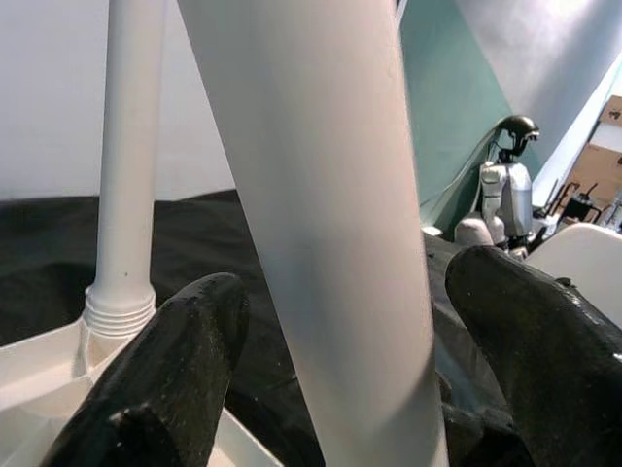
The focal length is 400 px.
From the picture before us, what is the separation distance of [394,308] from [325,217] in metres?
0.03

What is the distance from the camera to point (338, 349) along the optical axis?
0.275ft

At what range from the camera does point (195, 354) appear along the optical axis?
69mm

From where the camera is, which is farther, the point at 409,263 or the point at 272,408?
the point at 272,408

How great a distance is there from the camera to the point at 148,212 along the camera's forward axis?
0.27 m

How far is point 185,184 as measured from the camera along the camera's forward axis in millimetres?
591

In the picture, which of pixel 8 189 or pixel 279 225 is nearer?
pixel 279 225

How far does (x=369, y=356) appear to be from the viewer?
84 millimetres

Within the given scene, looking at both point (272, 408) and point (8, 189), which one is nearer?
point (272, 408)

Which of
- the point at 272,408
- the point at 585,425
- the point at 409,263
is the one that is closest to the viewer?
the point at 585,425

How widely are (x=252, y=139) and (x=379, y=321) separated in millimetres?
45

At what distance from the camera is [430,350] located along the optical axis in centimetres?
8.9

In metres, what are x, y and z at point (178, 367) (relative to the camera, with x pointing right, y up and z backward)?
(-0.022, -0.022, -0.063)

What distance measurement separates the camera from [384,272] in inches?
3.10

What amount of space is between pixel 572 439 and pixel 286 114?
0.07 meters

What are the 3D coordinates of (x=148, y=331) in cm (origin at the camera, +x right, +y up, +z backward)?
(-2.9, -1.7, -6.9)

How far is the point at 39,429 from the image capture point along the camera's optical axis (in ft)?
0.70

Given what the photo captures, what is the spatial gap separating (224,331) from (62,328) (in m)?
0.28

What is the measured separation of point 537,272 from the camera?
0.08m

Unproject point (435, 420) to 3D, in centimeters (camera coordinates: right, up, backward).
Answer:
(2.9, -4.5, -9.4)

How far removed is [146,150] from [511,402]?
0.24 meters

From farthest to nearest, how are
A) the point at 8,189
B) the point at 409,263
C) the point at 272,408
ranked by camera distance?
the point at 8,189
the point at 272,408
the point at 409,263

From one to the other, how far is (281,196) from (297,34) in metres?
0.03
